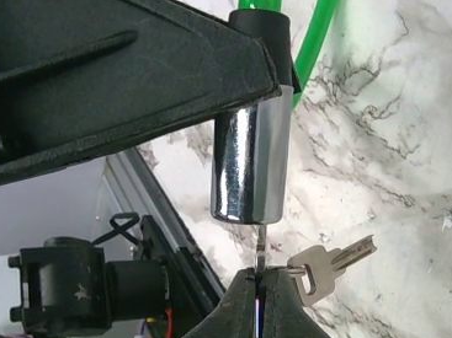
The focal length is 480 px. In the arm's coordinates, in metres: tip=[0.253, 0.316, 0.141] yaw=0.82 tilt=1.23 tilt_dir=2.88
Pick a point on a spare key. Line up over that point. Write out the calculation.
Spare key: at (331, 264)
Spot straight below the gripper: (312, 279)
Offset right in the image ≈ 0.003 m
Offset up in the image ≈ 0.004 m
Image right, in the arm's axes = (cos(yaw), sin(yaw)) = (cos(0.82), sin(0.82)) = (0.682, 0.731)
Image up, in the arm's axes = (-sin(yaw), cos(yaw)) = (-0.731, 0.682)
Move = offset right × image right + offset up × image up = 0.003 × (0.682, 0.731) + 0.004 × (-0.731, 0.682) = (-0.001, 0.005) m
New position = tip + move = (0.253, 0.316) + (-0.001, 0.005) = (0.252, 0.321) m
Distance to move = √((-0.001)² + 0.005²) = 0.005 m
Lined up to begin with (within 0.02 m)? 0.005 < 0.02, so yes
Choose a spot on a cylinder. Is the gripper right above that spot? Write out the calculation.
Cylinder: at (249, 171)
Spot straight below the gripper: (312, 279)
Offset right in the image ≈ 0.014 m (as if seen from straight overhead; perspective puts the point's pixel left of the landing spot)
Offset up in the image ≈ 0.029 m
Image right, in the arm's axes = (cos(yaw), sin(yaw)) = (cos(0.82), sin(0.82)) = (0.682, 0.731)
Image up, in the arm's axes = (-sin(yaw), cos(yaw)) = (-0.731, 0.682)
Move = offset right × image right + offset up × image up = 0.014 × (0.682, 0.731) + 0.029 × (-0.731, 0.682) = (-0.012, 0.030) m
New position = tip + move = (0.253, 0.316) + (-0.012, 0.030) = (0.241, 0.346) m
Distance to move = √((-0.012)² + 0.030²) = 0.032 m
Lined up (within 0.02 m)? 0.032 ≥ 0.02, so no
